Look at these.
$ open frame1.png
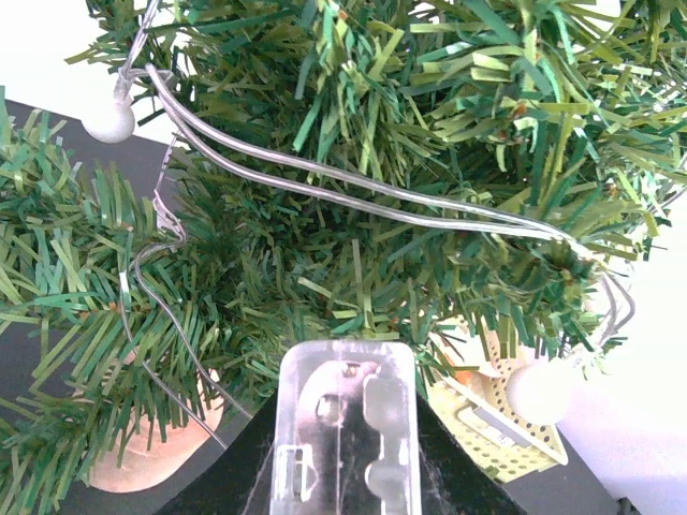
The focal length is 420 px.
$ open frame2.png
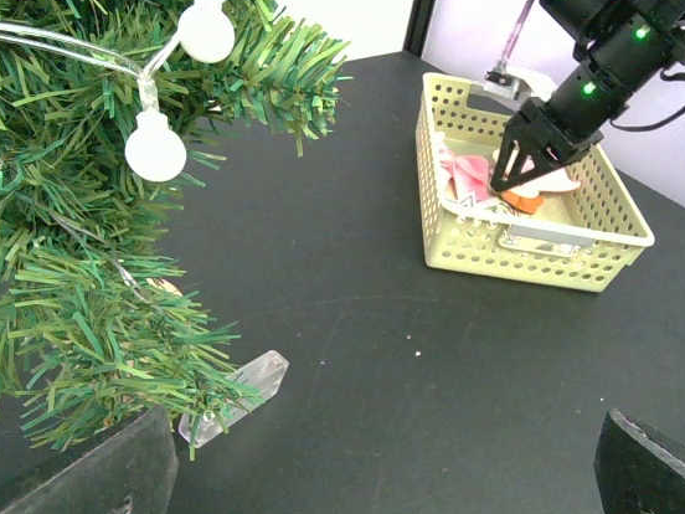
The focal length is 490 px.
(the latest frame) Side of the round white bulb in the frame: left.
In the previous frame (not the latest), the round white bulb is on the left.
